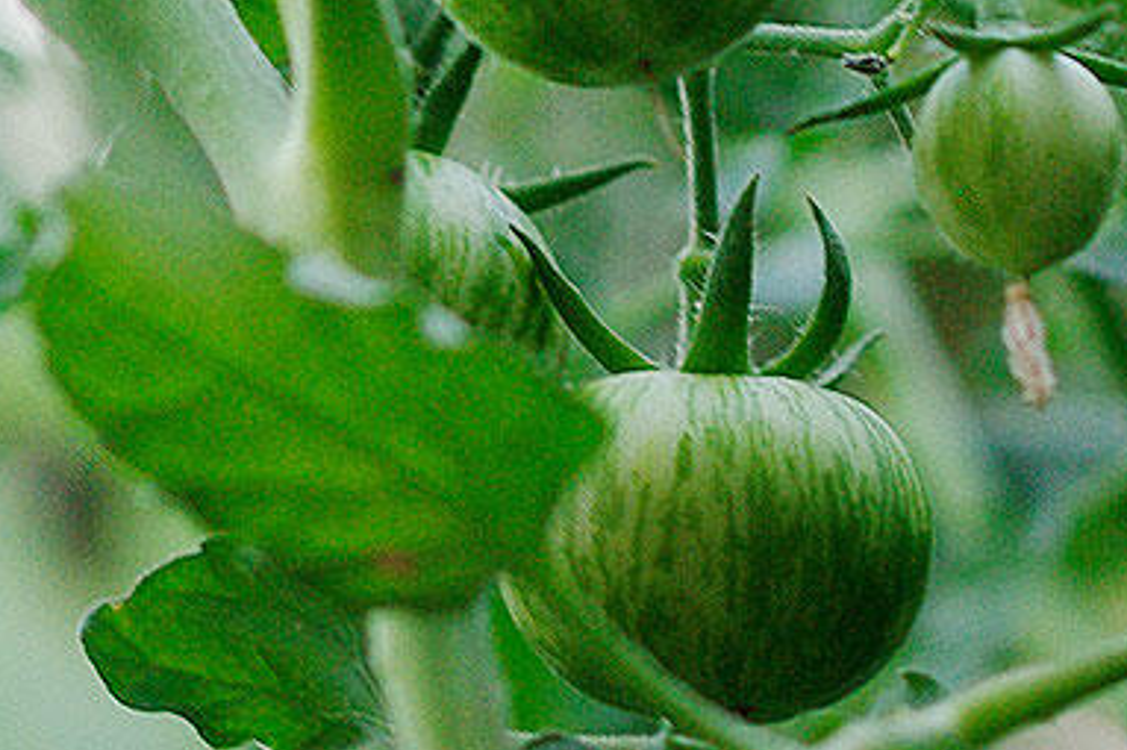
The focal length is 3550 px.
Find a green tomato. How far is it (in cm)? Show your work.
Position in the image: (734, 545)
Edge pixels: (507, 586), (928, 510)
Span in pixels = sqrt((928 - 507)^2 + (586 - 510)^2) = 428 px
Actual span ≈ 4.3 cm
Distance = focal length * actual span / span in pixels = 3550 * 4.3 / 428 = 35.7 cm
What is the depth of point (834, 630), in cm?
36.4
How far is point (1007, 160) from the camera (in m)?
0.38
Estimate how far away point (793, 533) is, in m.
0.35
